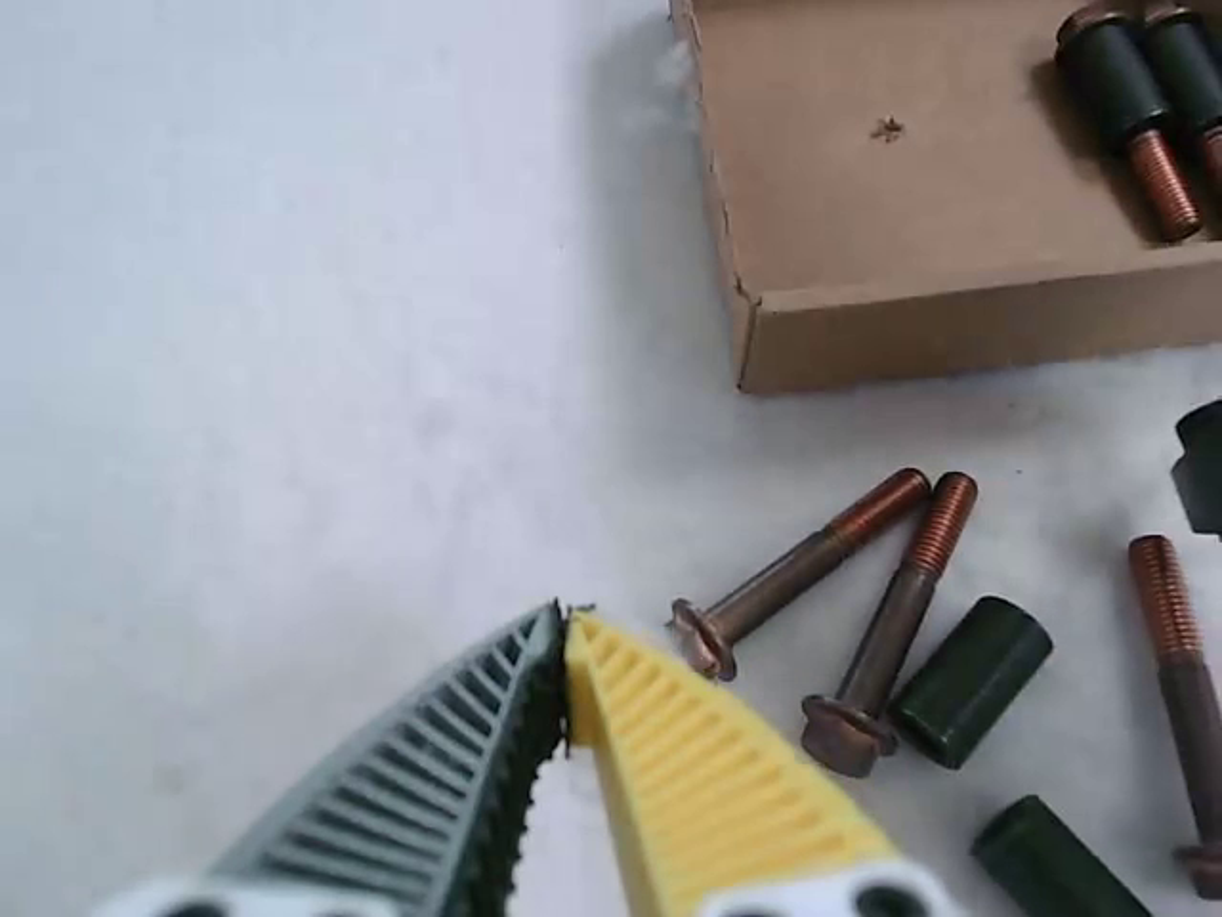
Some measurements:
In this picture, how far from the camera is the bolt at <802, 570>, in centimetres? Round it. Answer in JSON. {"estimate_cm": 20}
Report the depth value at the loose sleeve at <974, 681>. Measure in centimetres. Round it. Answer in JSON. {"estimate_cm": 18}
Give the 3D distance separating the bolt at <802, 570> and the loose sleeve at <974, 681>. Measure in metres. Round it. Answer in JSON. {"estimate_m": 0.04}
